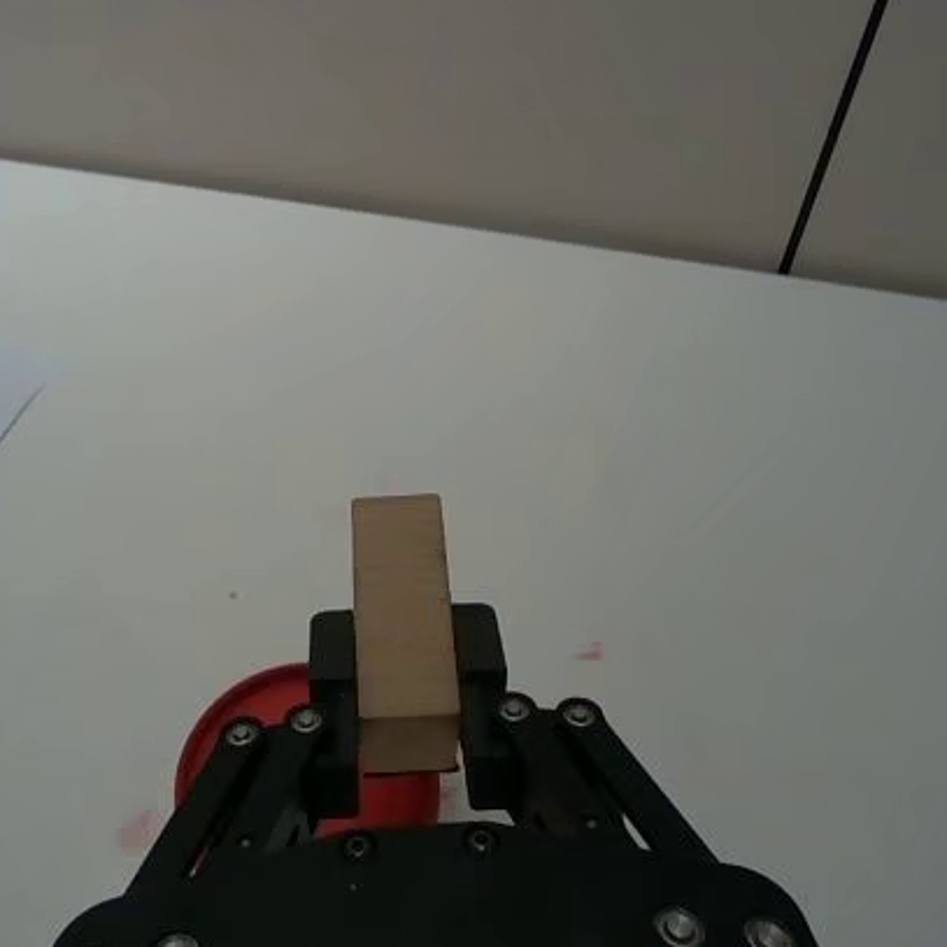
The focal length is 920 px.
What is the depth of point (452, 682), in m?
0.156
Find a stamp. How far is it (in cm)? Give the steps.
Position in the image: (403, 622)
Endpoints: (396, 495), (412, 772)
Size in the image = sqrt((412 - 396)**2 + (772 - 495)**2) = 277 px
Actual size ~ 5.0 cm
Distance from the camera = focal length * actual size / size in the image = 920 * 5.0 / 277 = 16.6 cm
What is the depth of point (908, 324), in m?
0.371
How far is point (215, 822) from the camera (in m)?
0.129
